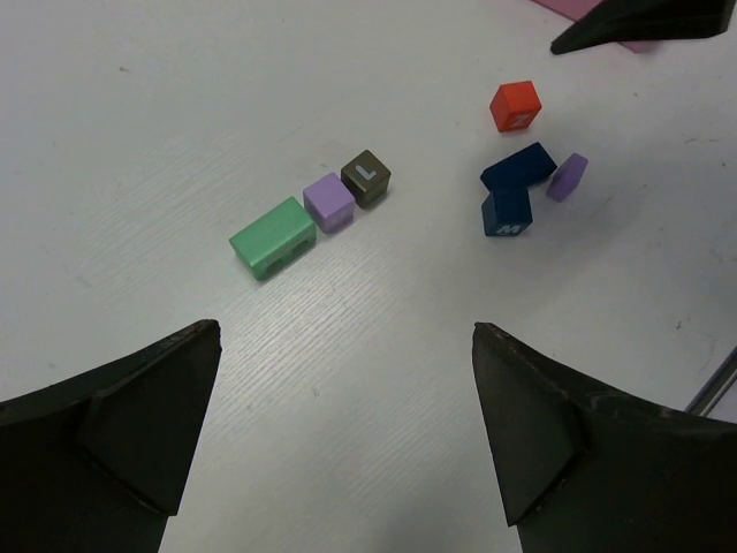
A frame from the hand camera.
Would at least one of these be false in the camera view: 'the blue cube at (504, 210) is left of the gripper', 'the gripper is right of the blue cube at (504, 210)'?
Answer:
yes
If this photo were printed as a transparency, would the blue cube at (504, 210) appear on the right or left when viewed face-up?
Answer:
right
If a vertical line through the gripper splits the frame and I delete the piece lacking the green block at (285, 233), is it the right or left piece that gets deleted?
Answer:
right
